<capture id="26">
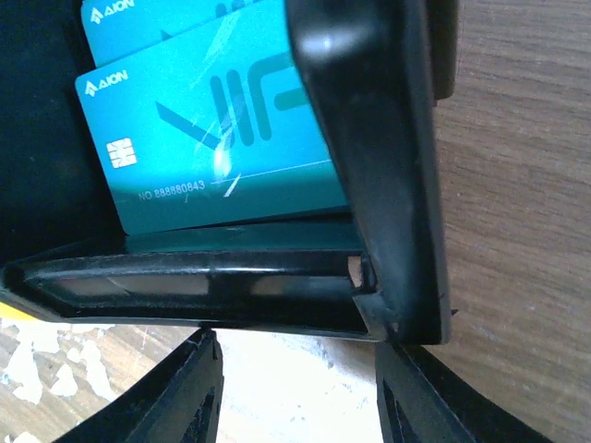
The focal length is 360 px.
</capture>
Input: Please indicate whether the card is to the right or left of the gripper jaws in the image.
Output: Left.
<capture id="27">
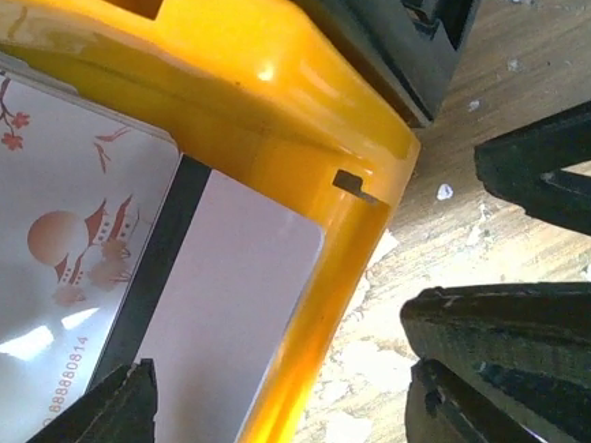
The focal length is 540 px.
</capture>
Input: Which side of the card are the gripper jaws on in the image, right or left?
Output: Right.
